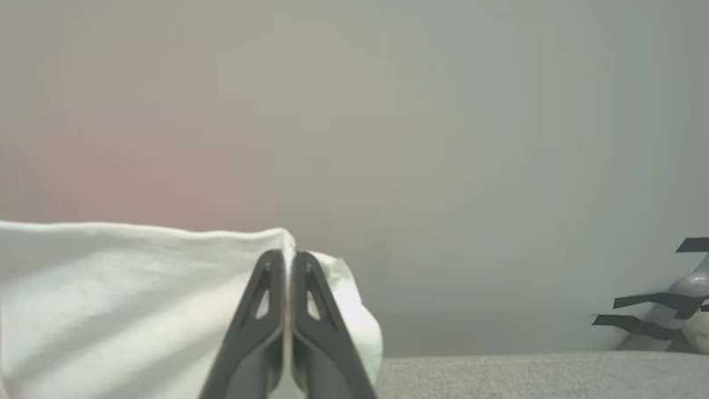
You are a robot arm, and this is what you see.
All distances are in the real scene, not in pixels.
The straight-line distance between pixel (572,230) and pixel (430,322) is 6.7 inches.
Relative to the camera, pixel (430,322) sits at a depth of 19.8 inches.
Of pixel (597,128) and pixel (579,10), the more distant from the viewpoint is pixel (597,128).
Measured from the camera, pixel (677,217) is 17.7 inches away.
